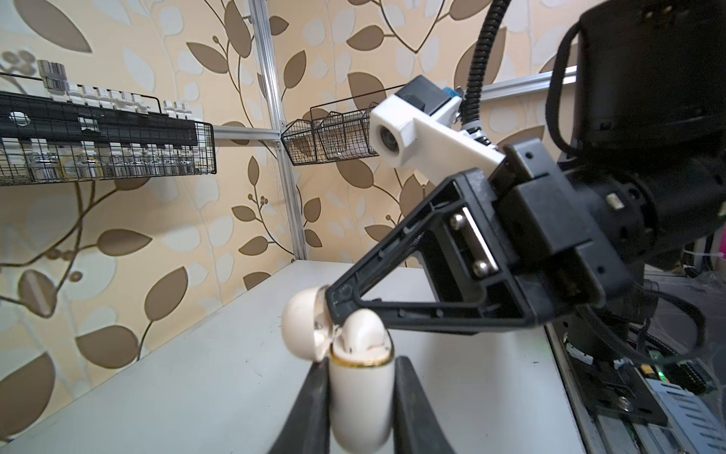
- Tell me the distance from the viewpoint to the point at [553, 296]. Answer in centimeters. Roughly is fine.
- 10 centimeters
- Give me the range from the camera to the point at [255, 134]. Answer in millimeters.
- 763 millimeters
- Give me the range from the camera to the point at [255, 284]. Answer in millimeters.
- 785 millimeters
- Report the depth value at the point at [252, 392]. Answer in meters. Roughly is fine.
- 0.39 meters
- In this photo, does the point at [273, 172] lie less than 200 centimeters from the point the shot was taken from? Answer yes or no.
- Yes
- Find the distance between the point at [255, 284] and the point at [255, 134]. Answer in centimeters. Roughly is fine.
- 43 centimeters
